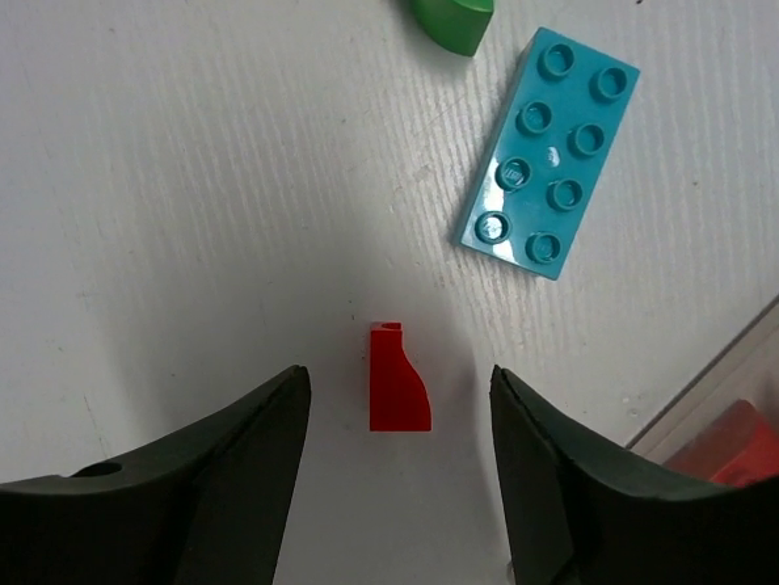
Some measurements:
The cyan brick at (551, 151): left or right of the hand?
Easy: right.
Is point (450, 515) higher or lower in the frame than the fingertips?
Point (450, 515) is lower in the frame.
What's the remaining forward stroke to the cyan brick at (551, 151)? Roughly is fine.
5 centimetres in the pointing direction.
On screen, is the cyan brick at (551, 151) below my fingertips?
No.
